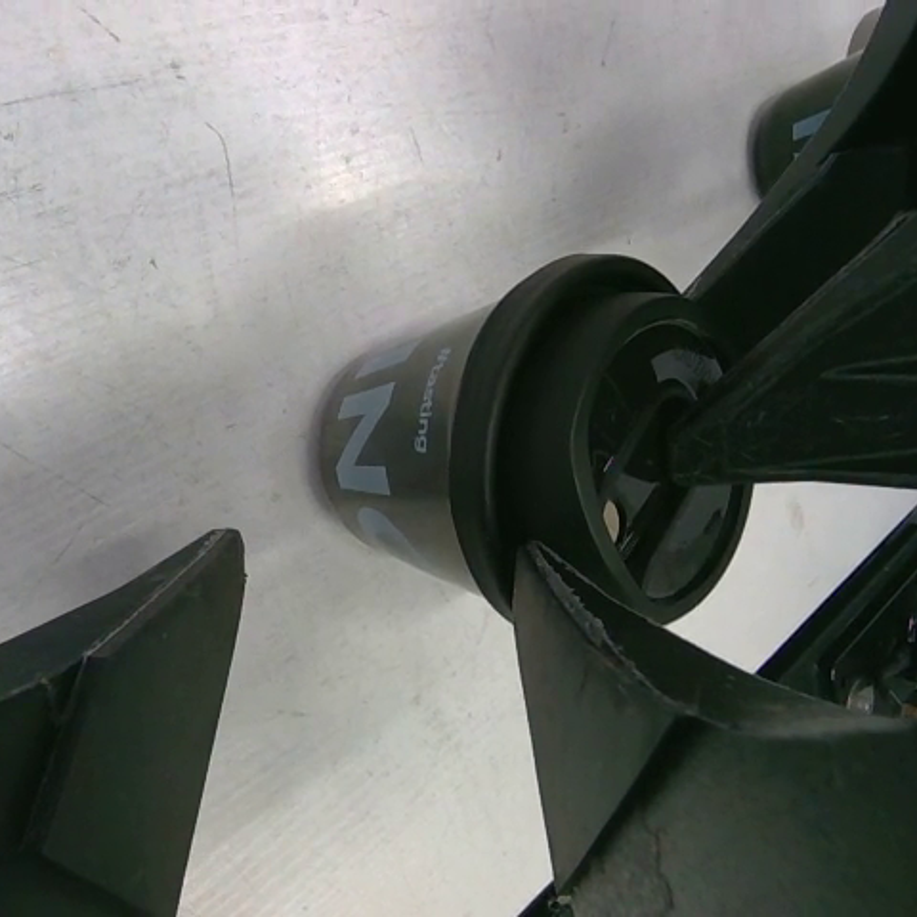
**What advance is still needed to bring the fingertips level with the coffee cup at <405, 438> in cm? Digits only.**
3.3

